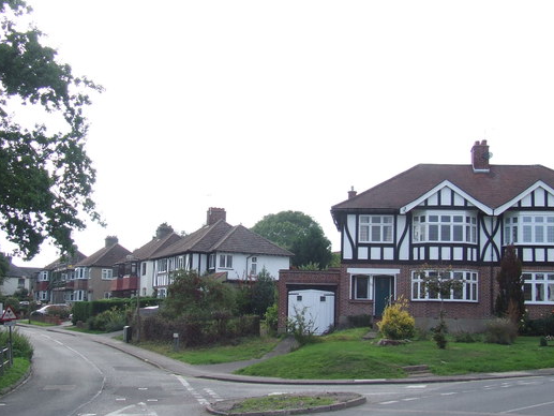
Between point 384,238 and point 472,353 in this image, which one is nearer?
point 472,353

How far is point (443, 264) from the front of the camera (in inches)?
1540

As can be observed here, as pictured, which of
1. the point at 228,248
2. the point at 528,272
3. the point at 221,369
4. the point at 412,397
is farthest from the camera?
the point at 228,248

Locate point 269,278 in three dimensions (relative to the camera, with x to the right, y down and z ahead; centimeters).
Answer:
(-55, 513, 5229)

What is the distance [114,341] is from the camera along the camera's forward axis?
50291 mm

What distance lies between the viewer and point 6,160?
1851 centimetres

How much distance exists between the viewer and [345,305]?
3988 centimetres

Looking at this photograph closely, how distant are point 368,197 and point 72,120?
23.4 metres

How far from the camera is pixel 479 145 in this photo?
44541 millimetres

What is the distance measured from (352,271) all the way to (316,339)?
21.9ft

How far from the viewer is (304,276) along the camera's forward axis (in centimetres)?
4126

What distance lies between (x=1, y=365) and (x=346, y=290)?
1995 cm

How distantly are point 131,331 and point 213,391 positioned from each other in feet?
91.1

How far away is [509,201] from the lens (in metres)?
39.4

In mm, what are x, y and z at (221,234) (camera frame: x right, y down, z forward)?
(-5015, 2363, 64367)

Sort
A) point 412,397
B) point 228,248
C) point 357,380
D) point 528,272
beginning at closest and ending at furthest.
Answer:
point 412,397 → point 357,380 → point 528,272 → point 228,248

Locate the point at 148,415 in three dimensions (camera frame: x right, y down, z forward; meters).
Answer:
(-3.06, 4.93, 16.90)

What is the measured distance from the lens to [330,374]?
2624cm

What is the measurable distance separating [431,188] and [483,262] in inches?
204

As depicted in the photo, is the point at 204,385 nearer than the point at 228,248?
Yes

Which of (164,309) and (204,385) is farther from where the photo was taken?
(164,309)

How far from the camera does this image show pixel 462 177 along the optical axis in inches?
1728

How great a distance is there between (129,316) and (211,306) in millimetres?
13391
